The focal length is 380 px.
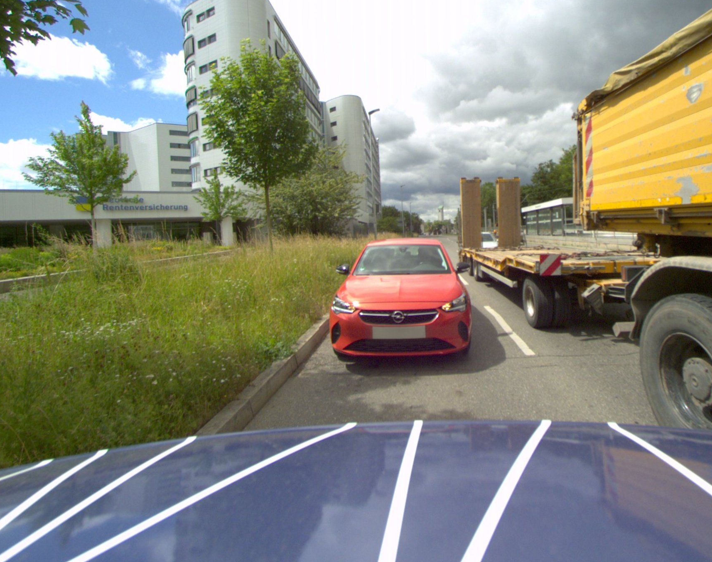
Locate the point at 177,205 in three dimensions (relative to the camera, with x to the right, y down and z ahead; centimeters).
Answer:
(-1631, -735, 3845)

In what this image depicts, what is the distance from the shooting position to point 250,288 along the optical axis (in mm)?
7088

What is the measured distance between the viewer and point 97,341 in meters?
5.40

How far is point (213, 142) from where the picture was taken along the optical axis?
1109 centimetres

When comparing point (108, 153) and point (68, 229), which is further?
point (68, 229)

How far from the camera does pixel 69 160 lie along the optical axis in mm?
17344

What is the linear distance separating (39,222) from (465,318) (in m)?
45.2

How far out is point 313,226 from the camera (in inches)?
825

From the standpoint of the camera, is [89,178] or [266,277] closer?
[266,277]

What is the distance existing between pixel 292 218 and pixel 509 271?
598 inches

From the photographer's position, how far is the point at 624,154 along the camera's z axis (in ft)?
7.94

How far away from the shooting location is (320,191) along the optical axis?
61.8 ft

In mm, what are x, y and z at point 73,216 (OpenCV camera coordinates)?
(-23182, -5717, 35904)

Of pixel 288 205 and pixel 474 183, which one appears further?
pixel 288 205

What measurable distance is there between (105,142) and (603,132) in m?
20.2

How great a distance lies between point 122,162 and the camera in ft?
59.4

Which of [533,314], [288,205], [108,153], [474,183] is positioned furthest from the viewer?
[288,205]

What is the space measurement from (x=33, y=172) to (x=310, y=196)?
1058 cm

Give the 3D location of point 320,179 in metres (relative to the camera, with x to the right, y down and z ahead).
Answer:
(-1.74, -5.36, 20.12)

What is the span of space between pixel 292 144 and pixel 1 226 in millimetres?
43793

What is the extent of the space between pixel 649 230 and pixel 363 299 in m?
3.05

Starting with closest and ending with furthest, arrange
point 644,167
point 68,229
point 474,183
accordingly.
point 644,167 < point 474,183 < point 68,229

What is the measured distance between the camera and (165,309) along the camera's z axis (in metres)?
6.42
